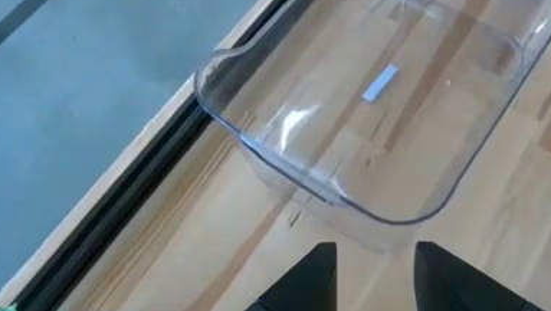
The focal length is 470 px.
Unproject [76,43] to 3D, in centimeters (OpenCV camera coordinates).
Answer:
(-64.5, -36.4, 165.4)

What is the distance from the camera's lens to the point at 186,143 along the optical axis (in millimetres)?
393

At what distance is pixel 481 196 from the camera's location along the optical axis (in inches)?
13.33

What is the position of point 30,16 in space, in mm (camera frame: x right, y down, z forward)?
(-827, -472, 1744)

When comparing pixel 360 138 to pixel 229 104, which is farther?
pixel 229 104

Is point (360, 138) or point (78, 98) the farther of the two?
point (78, 98)

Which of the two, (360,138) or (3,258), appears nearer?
(360,138)

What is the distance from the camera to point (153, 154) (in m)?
0.384

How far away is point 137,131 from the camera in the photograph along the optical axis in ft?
4.762

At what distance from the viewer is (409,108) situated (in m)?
0.380

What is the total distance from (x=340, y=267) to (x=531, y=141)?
0.604ft

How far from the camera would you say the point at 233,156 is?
386 mm

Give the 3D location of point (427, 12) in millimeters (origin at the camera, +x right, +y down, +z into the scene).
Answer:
(140, -132, 421)

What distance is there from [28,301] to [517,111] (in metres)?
0.401

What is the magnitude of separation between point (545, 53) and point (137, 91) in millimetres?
1317

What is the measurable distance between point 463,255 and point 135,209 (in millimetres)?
251

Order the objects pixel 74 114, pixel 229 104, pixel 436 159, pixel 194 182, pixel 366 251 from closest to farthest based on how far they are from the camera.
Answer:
1. pixel 366 251
2. pixel 436 159
3. pixel 194 182
4. pixel 229 104
5. pixel 74 114

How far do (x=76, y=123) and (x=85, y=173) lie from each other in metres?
0.180

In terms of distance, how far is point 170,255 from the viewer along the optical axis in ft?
1.173

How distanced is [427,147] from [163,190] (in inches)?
8.39

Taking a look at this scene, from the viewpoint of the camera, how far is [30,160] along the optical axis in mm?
1473

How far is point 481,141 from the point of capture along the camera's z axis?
358mm

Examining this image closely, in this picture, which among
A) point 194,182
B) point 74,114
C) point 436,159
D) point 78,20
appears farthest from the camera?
point 78,20
